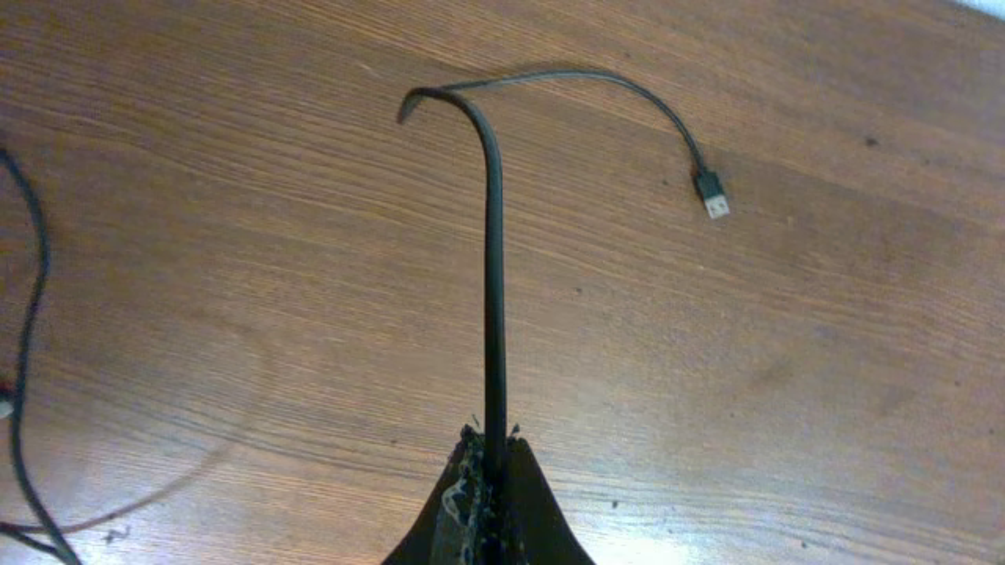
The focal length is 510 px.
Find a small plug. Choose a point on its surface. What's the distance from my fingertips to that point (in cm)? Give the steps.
Where the fingertips would meet: pixel (498, 463), depth: about 9.5 cm
Small plug: pixel (707, 179), depth: about 34.4 cm
Forward = object depth - fingertip depth = 34.4 - 9.5 = 24.9 cm
Right of the fingertips: about 13.9 cm
Down from the fingertips: about -10.4 cm
Straight-line distance = sqrt(forward^2 + right^2 + down^2) = sqrt(24.9^2 + 13.9^2 + (-10.4)^2) = 30.4 cm
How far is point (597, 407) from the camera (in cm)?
35.1
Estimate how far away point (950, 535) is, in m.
0.402
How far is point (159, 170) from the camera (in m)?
0.301
